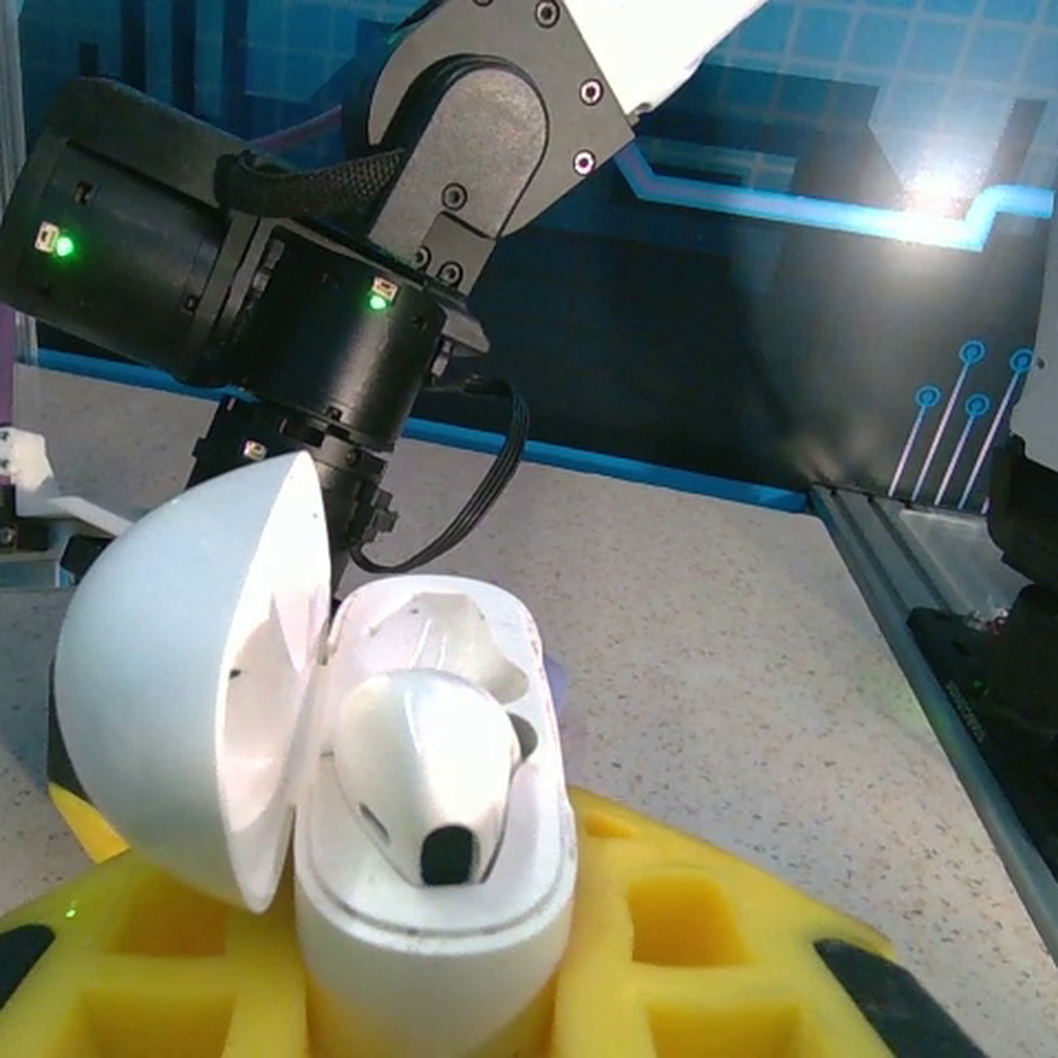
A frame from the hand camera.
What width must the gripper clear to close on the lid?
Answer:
~2.0 centimeters.
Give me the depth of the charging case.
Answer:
~6.0 centimeters.
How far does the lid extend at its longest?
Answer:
~3.1 centimeters.
